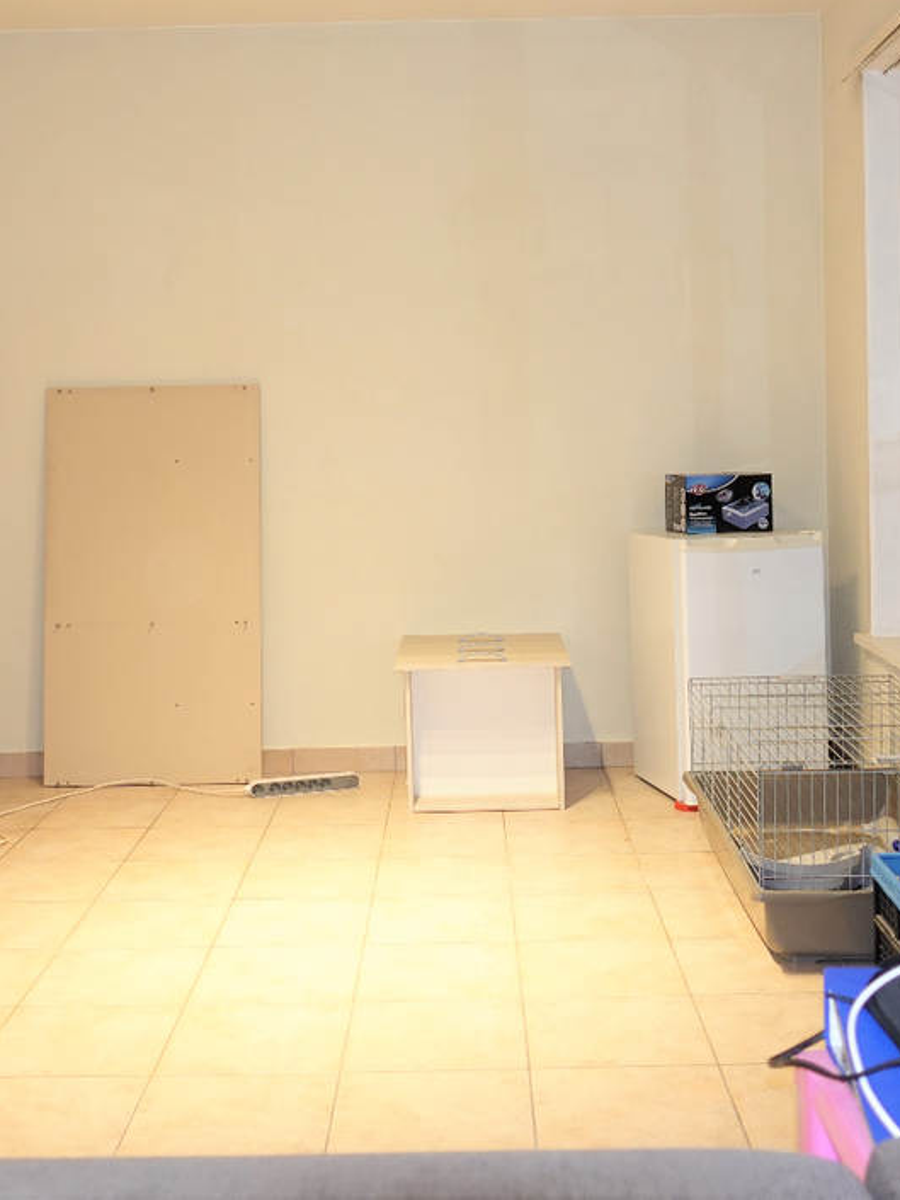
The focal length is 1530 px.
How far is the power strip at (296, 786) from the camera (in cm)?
497.4
